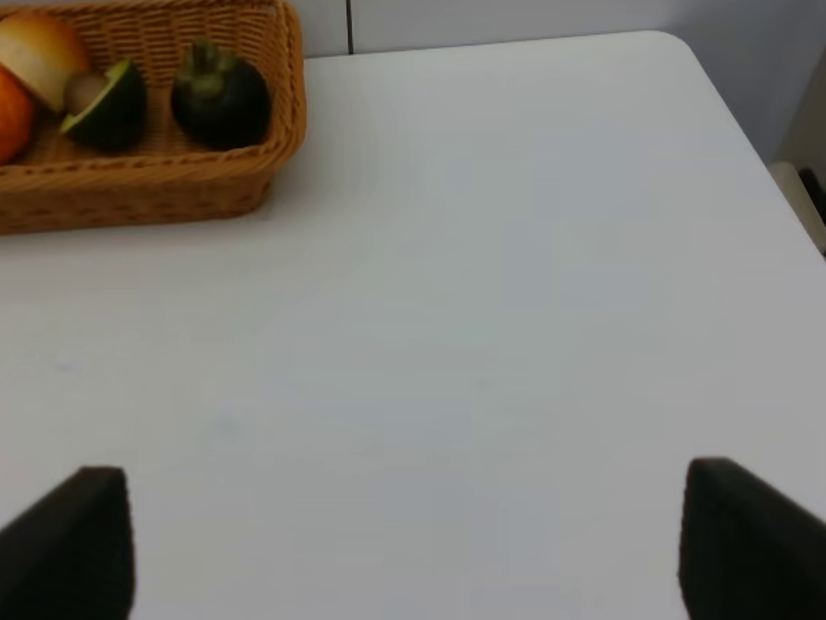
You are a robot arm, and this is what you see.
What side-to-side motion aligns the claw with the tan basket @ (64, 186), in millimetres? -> 182 mm left, approximately.
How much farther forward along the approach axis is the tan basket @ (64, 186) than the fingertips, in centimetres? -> 36.5 cm along the approach axis.
